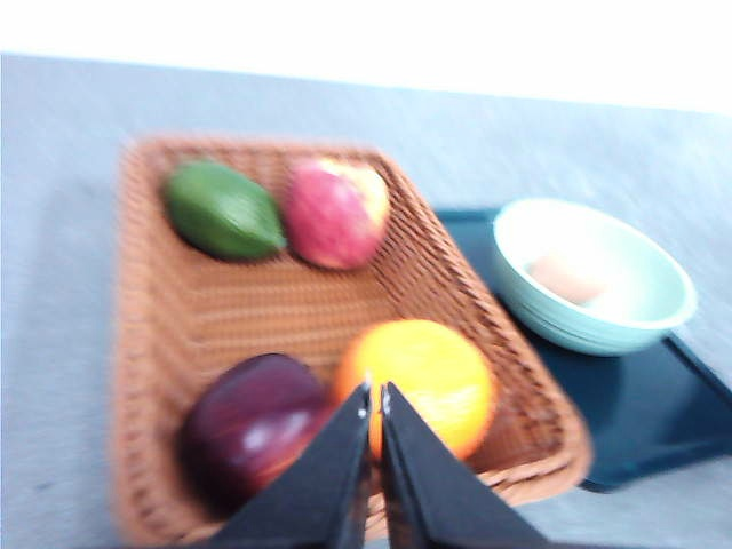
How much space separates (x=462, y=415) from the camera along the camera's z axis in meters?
0.230

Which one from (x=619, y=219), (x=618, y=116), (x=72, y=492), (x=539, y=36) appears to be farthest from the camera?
(x=618, y=116)

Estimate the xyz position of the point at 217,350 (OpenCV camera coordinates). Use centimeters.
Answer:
(-9.4, 4.4, 30.0)

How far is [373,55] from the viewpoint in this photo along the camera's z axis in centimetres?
70.1

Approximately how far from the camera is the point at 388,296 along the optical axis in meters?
0.364

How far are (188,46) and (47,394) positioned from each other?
1.591ft

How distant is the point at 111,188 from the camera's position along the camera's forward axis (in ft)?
1.362

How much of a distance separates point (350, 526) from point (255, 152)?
33.5cm

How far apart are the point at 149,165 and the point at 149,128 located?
185mm

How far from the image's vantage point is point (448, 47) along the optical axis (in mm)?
728

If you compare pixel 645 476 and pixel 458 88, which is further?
pixel 458 88

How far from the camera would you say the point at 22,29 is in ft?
1.815

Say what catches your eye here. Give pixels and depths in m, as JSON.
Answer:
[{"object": "dark purple fruit", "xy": [252, 423], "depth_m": 0.203}, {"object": "green fruit", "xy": [224, 208], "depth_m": 0.329}, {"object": "red apple", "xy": [334, 211], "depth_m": 0.331}]

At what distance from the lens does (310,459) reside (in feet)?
0.293

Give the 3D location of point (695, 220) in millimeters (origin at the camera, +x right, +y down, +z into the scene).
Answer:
(362, -62, 601)

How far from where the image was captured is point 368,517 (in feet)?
0.612

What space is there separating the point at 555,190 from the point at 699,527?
382mm

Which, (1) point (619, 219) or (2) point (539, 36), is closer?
(1) point (619, 219)
